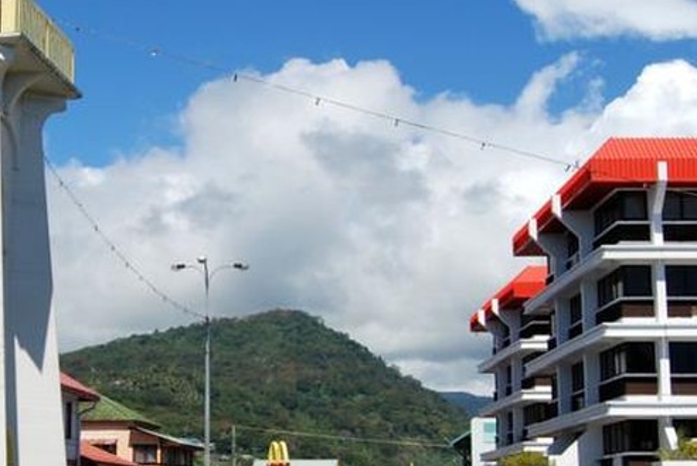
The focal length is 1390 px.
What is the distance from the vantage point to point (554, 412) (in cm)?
6437

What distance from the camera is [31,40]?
29.5 meters

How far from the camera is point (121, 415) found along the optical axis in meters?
78.6

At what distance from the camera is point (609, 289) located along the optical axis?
53.7m

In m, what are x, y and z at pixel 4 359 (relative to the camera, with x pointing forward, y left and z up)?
(29.02, 7.32, -2.70)

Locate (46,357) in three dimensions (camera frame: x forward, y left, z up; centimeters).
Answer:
(3109, 688, -285)

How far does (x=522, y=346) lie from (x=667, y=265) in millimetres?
16012

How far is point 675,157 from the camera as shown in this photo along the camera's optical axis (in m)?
51.0

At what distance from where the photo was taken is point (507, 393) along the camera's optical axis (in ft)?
247

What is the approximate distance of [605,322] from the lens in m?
52.5

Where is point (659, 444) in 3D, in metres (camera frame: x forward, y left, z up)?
(50.79, -10.88, -7.47)

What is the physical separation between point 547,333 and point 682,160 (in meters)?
21.3

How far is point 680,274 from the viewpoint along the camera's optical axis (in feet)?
169

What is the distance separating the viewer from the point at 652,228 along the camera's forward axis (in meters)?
51.1
